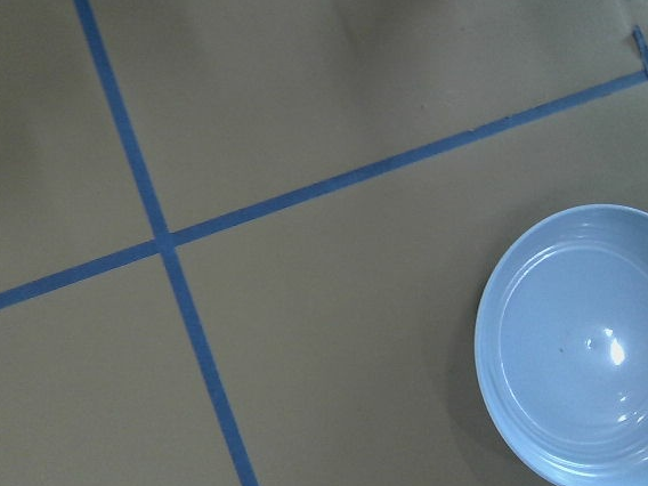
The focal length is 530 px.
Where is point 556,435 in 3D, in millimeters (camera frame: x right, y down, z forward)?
(165, 136, 373)

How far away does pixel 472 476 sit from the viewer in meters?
0.37

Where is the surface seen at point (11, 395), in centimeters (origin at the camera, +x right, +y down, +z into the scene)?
(-19.3, 9.5, 33.5)

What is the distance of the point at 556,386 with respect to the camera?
379mm

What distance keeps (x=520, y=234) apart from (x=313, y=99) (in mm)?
183

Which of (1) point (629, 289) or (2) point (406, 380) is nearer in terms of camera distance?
(2) point (406, 380)

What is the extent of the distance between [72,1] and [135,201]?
0.476ft

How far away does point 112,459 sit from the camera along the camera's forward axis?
0.34 meters

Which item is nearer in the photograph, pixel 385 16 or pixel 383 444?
pixel 383 444

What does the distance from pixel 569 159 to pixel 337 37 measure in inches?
7.86

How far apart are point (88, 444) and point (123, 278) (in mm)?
105

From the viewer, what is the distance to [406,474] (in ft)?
1.19

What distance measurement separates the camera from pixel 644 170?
41.0cm

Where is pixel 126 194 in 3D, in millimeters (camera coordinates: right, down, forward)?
(-131, -32, 356)

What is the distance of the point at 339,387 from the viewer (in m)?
0.36

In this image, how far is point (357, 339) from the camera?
1.203ft

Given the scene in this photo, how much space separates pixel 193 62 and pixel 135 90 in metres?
0.04

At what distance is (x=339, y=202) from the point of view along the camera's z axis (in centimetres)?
37.4

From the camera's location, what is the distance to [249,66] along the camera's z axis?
1.233 ft

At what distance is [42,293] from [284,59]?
22.5cm

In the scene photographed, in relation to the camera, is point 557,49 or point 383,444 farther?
point 557,49
